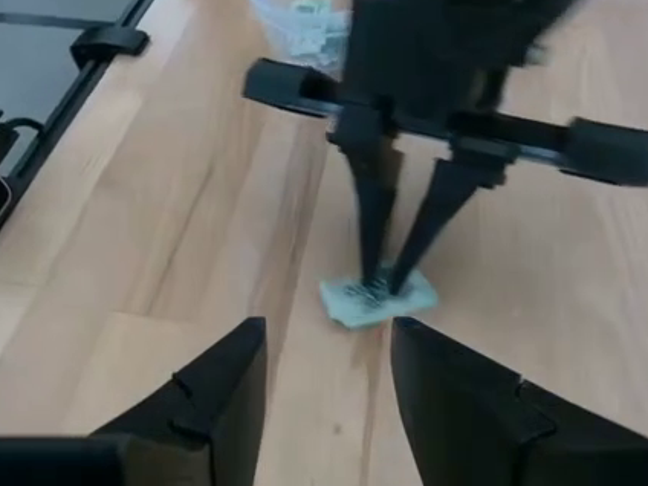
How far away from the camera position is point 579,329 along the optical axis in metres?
0.252

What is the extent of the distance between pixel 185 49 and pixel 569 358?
1.104 feet

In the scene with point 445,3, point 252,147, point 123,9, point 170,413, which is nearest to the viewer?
point 170,413

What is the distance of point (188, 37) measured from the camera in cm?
39.4

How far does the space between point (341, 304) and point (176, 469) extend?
0.213m

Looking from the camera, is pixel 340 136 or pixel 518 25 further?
pixel 340 136

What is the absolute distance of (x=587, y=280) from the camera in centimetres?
26.8

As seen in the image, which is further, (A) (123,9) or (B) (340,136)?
(A) (123,9)

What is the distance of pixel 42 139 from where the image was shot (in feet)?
1.049

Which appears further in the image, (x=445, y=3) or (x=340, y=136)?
(x=340, y=136)

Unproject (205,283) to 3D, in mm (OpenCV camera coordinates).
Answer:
(-64, 22, 261)

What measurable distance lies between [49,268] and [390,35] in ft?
0.705

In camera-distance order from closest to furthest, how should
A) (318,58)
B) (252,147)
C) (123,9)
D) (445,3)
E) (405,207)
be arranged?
1. (445,3)
2. (405,207)
3. (252,147)
4. (318,58)
5. (123,9)

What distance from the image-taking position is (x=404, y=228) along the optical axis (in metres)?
0.287

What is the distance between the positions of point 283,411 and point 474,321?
104 mm

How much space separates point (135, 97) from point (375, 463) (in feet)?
0.954

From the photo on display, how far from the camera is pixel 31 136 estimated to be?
31.7 cm

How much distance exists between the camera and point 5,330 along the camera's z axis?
24.2cm

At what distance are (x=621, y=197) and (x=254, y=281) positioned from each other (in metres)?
0.217

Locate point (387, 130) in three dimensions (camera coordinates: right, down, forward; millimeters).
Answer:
(29, -53, 238)

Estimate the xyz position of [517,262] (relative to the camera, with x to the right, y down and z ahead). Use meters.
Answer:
(0.102, 0.010, 0.274)

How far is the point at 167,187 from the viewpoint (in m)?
0.301

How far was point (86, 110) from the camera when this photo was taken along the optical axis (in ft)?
1.122
